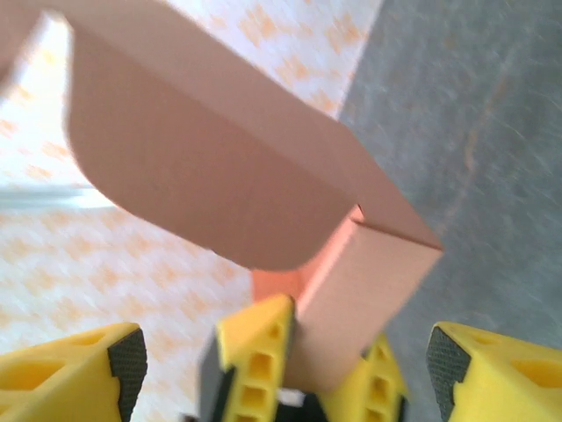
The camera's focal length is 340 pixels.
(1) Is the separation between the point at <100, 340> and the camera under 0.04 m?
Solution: No.
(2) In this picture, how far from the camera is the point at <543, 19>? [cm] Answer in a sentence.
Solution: Measured from the camera, the point at <543, 19> is 22.9 cm away.
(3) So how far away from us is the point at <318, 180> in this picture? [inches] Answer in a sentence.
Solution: The point at <318, 180> has a depth from the camera of 4.1 in.
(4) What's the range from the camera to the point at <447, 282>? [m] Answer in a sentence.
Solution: The point at <447, 282> is at a depth of 0.335 m.
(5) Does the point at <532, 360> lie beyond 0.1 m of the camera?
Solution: No.
